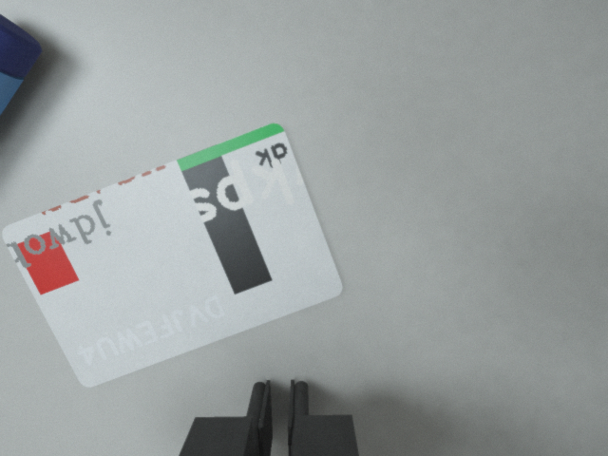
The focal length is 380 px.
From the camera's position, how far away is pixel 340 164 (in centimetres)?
10.9

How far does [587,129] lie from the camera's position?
10.9 cm

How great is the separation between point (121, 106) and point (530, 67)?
11.4 cm

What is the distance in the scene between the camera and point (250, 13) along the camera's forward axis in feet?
0.332

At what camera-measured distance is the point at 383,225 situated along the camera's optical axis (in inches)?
4.42

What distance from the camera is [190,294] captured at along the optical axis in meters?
0.113

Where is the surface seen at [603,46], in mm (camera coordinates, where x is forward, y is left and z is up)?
(105, -83, 50)

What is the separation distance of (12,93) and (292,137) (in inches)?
2.85

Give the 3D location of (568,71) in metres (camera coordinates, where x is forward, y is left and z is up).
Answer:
(0.106, -0.074, 0.044)

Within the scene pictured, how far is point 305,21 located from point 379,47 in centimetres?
2.1

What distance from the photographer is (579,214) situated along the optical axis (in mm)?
114

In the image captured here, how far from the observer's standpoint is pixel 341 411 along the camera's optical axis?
0.122 meters

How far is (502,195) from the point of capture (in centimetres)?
11.2

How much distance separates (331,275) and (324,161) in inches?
1.33
